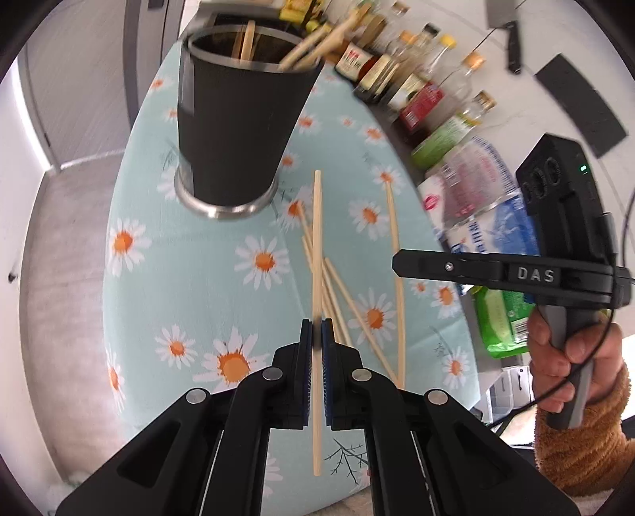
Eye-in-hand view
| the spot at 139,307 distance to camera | 177 millimeters |
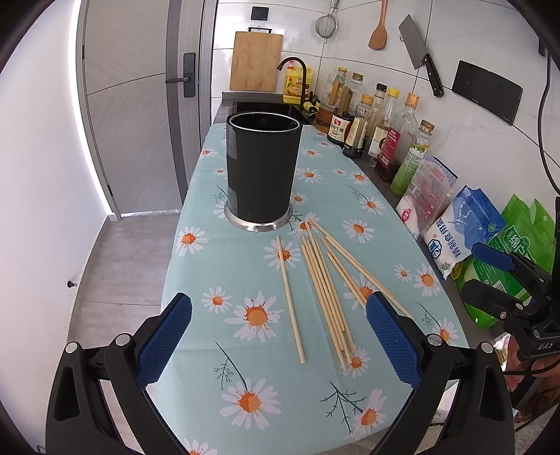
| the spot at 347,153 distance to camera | 602 millimeters |
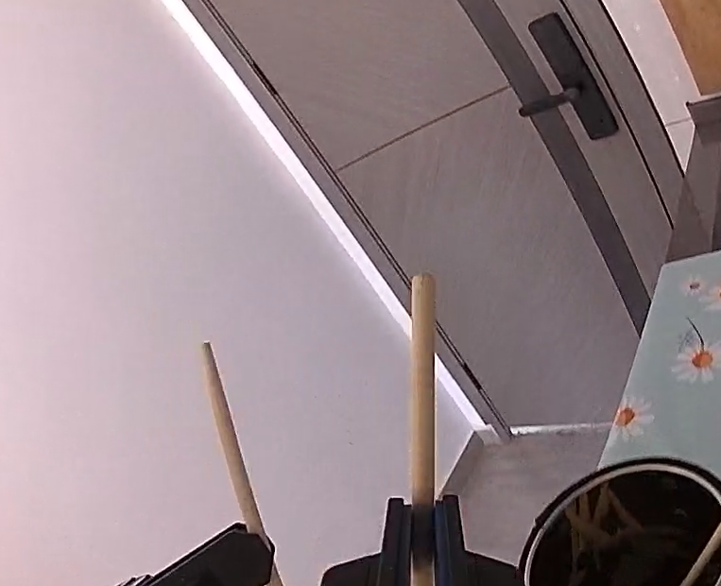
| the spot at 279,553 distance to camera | 1419 millimeters |
